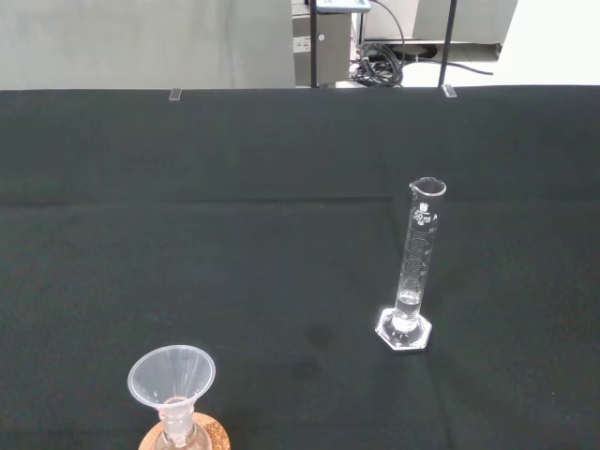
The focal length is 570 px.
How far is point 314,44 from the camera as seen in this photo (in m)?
1.995

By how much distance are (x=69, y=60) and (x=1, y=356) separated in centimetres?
170.6

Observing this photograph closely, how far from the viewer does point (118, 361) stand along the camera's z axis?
0.598 m

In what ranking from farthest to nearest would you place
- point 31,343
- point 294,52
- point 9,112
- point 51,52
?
1. point 294,52
2. point 51,52
3. point 9,112
4. point 31,343

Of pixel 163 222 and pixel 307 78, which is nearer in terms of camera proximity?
pixel 163 222

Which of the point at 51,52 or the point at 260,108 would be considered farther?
the point at 51,52

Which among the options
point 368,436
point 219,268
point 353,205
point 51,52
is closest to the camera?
point 368,436

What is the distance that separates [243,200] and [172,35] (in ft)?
4.690

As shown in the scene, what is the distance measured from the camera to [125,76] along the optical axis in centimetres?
212.6

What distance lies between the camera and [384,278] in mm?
695

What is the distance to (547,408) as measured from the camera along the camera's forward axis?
22.23 inches

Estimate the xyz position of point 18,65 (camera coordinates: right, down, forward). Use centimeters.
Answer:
(-100.9, -57.2, 205.2)

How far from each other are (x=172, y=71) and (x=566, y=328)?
1818 mm

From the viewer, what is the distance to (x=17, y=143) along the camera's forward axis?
35.79 inches

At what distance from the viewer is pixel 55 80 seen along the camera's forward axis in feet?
6.910

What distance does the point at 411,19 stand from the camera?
2661mm

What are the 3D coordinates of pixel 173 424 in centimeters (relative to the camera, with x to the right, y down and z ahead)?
(-10.0, 15.5, 44.9)

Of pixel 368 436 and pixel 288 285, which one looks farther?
pixel 288 285

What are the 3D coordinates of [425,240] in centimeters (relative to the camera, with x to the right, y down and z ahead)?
(11.4, 1.3, 53.2)

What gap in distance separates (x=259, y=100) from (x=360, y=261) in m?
0.437

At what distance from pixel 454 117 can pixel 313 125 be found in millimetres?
245

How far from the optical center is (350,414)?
21.86 inches

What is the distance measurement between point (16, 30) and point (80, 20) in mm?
220
